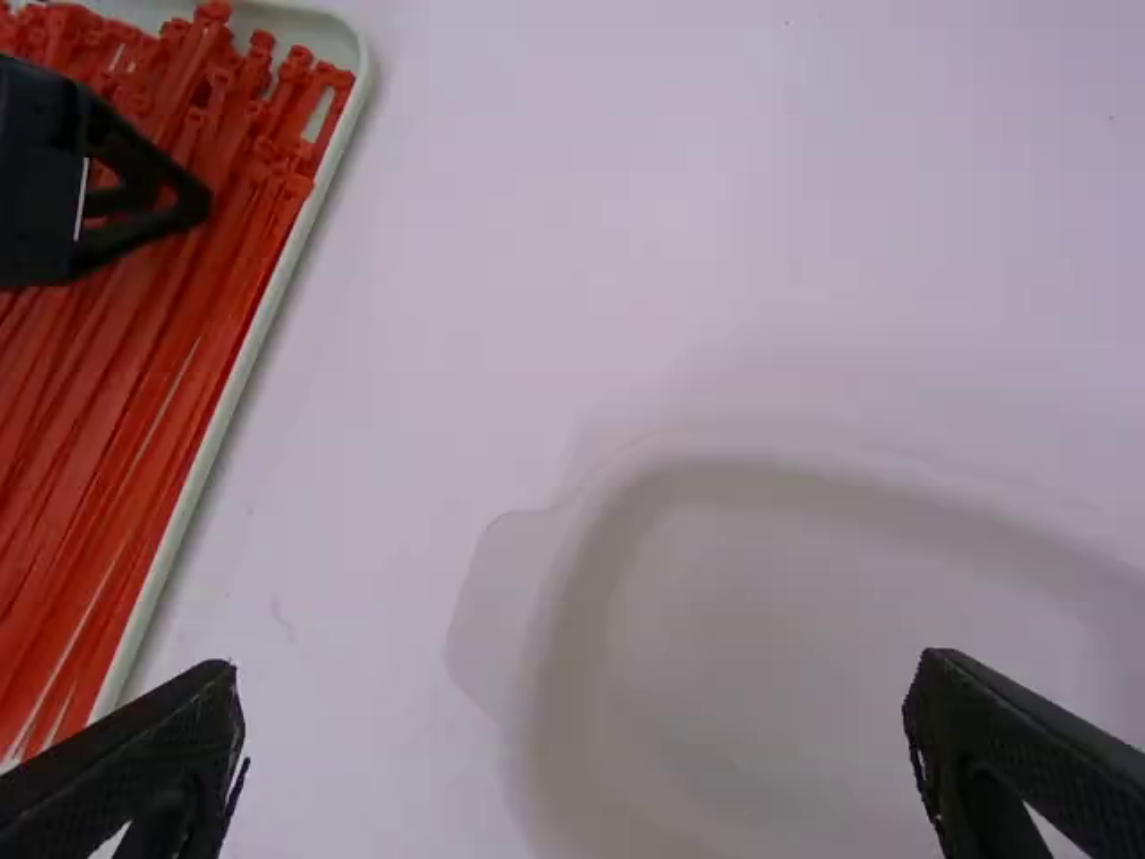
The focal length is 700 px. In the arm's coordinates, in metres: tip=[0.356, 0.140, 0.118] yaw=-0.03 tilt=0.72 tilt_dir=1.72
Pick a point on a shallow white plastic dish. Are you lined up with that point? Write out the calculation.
Shallow white plastic dish: pixel (689, 639)
Going straight down, the gripper lands at: (650, 648)
Gap right in the picture ≈ 0.014 m
Gap up in the picture ≈ 0.002 m
Picture right, in the arm's axes = (cos(yaw), sin(yaw)) = (cos(-0.03), sin(-0.03)) = (1.000, -0.030)
Picture up, in the arm's axes = (-sin(yaw), cos(yaw)) = (0.030, 1.000)
Move = gap right * picture right + gap up * picture up = 0.014 * (1.000, -0.030) + 0.002 * (0.030, 1.000) = (0.014, 0.002) m
New position = tip + move = (0.356, 0.140) + (0.014, 0.002) = (0.370, 0.142) m
Distance to move = sqrt(0.014^2 + 0.002^2) = 0.014 m
Lined up (within 0.02 m)? 0.014 < 0.02, so yes
